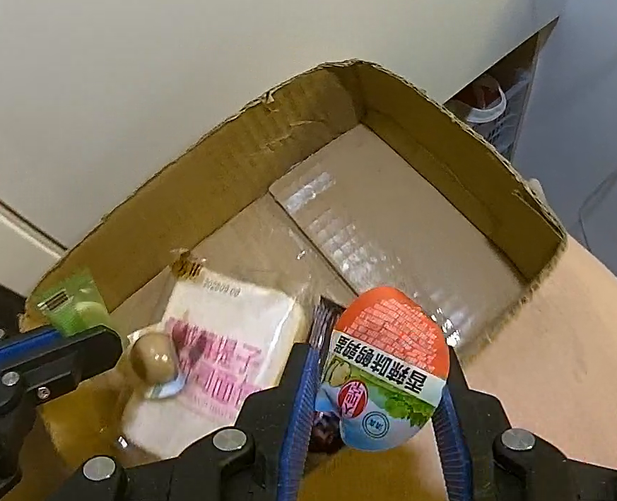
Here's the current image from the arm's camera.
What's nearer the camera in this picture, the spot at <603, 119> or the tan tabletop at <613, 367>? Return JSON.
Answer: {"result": "tan tabletop at <613, 367>"}
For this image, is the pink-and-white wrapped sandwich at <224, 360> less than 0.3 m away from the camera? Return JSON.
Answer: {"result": true}
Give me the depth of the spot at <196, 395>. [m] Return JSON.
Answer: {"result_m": 0.197}
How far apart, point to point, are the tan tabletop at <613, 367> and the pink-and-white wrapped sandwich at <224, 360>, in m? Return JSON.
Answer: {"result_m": 0.200}
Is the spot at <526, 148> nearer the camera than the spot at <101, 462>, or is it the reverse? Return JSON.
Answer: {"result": "spot at <101, 462>"}
